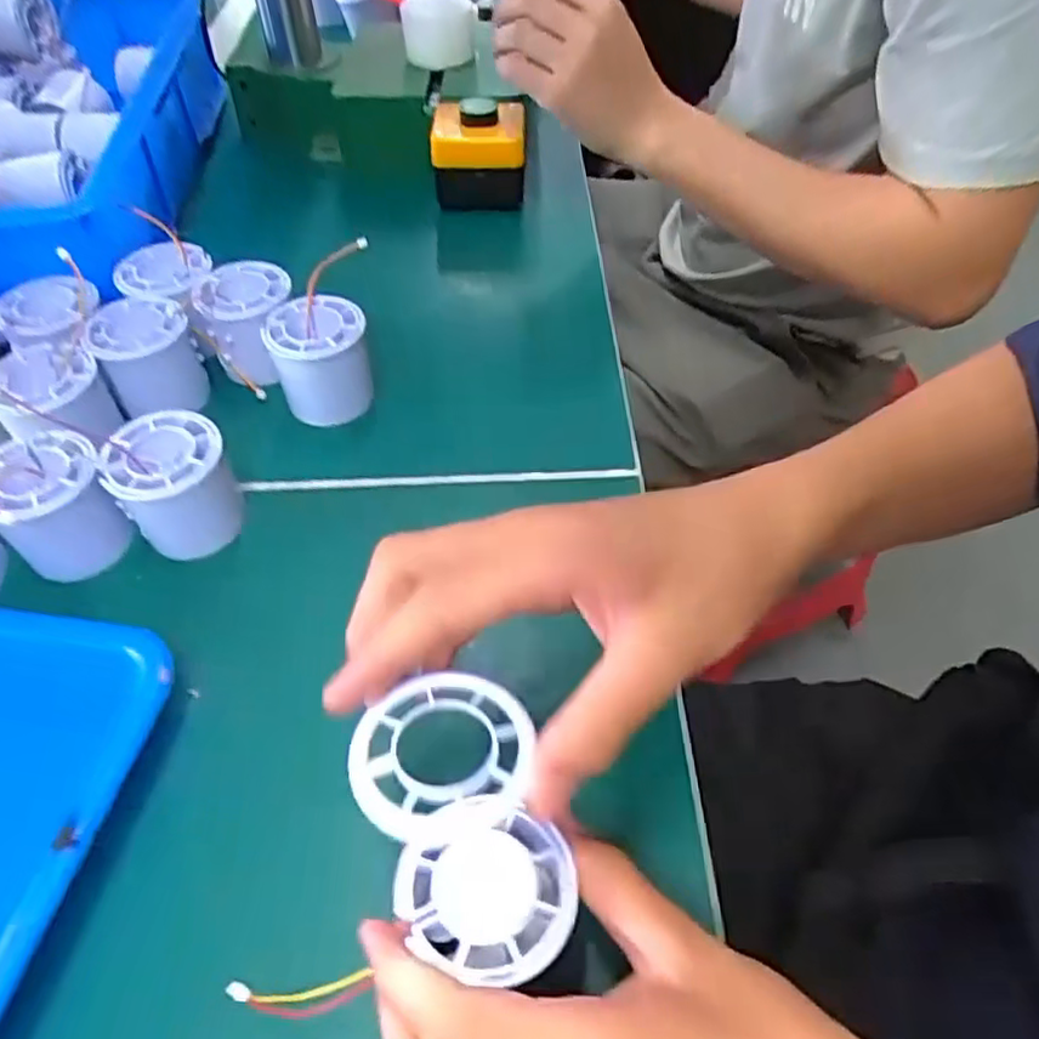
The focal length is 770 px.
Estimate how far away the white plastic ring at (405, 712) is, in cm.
23.7
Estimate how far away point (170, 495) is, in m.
0.352
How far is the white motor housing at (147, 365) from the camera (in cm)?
44.6
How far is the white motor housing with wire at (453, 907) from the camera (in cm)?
23.8
